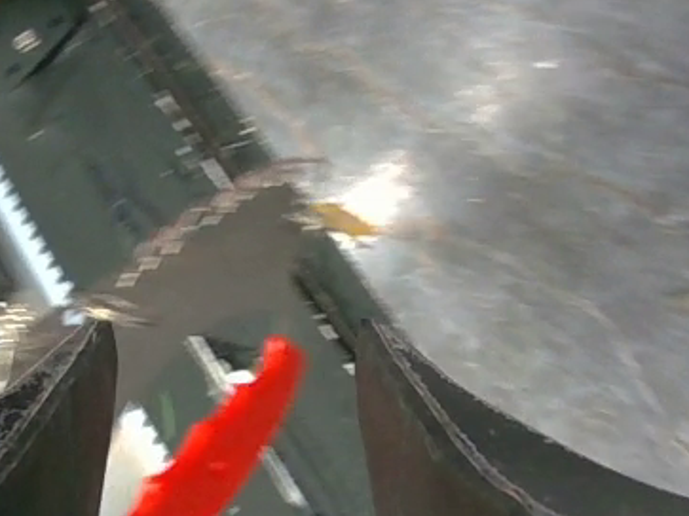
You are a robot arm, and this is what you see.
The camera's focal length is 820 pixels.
> What's the camera's distance to the spot at pixel (x=262, y=511), in centimetres? A rough figure will do. Spell it out.
forty-one centimetres
> Give the depth of the spot at pixel (x=621, y=230) relative to the camera. Measure in centimetres. A rough figure will do. Spell it out.
thirty-six centimetres
> I'd like the distance from the camera to the spot at pixel (x=48, y=160). Measure in centimetres. A rough figure will do. Spell it out.
forty-six centimetres
> Say the depth of the spot at pixel (x=680, y=458). Measure in centimetres. A rough figure will do. Spell it out.
thirty-five centimetres
> Could you figure out which of the spot at pixel (x=418, y=397) and the spot at pixel (x=259, y=145) is farther away?
the spot at pixel (x=259, y=145)
> how far away is the spot at pixel (x=513, y=486) from the camera in this shot
Measure in centimetres. A rough figure will do. Spell it out.
eight centimetres
